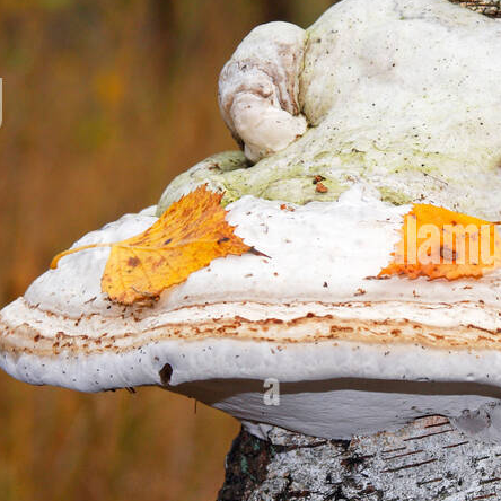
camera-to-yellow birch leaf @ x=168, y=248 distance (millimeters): 364
